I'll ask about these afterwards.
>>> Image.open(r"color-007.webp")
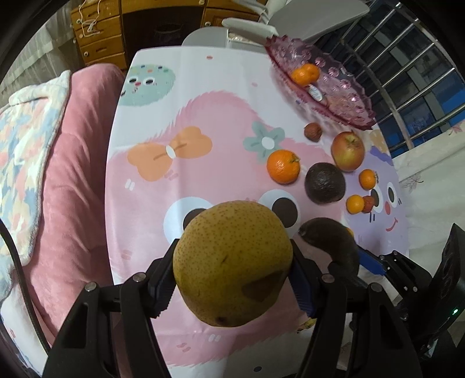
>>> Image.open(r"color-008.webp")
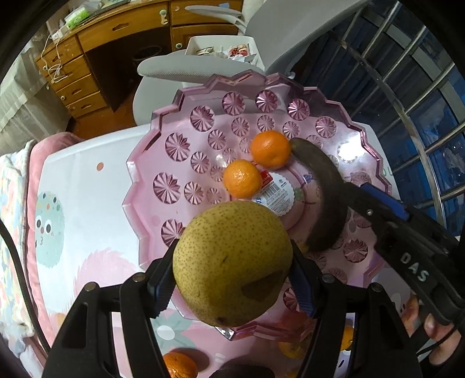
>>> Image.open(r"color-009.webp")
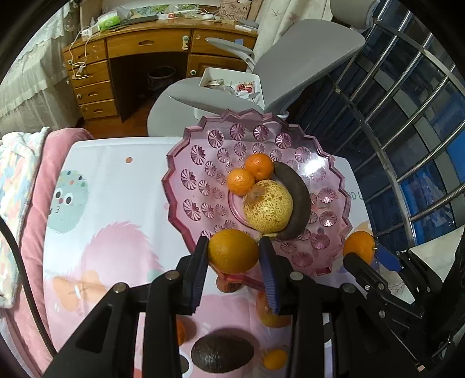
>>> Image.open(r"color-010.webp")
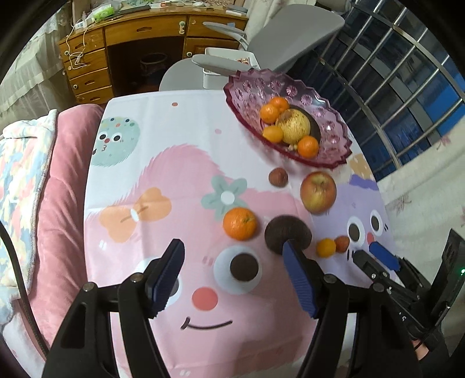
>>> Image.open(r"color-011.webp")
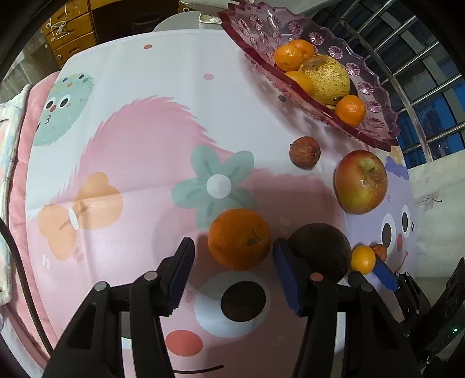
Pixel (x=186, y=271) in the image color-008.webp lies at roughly 7.1 cm from the camera.
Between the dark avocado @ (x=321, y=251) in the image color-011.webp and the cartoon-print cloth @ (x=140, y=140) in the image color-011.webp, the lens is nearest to the dark avocado.
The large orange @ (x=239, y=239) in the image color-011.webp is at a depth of 10.9 cm.
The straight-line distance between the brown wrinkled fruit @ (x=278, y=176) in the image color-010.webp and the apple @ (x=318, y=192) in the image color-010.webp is 6.7 cm.
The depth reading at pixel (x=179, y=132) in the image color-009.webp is 55.6 cm.
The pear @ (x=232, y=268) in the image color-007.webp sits 6.8 cm from the camera.
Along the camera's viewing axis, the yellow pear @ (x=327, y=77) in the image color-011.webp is 14.1 cm out.
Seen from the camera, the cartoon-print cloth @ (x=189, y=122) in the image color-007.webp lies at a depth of 23.0 cm.
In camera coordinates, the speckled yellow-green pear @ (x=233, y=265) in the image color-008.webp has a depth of 6.8 cm.
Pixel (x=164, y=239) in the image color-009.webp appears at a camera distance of 22.6 cm.
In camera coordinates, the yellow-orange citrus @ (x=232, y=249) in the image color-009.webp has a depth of 10.1 cm.
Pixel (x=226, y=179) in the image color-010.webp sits 27.6 cm from the camera.
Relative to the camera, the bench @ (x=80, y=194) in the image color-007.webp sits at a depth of 31.0 cm.
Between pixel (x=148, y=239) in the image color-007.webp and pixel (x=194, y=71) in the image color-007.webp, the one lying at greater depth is pixel (x=194, y=71) in the image color-007.webp.
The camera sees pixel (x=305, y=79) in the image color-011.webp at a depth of 14.8 cm.
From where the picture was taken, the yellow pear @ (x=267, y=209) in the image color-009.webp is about 20.9 cm away.
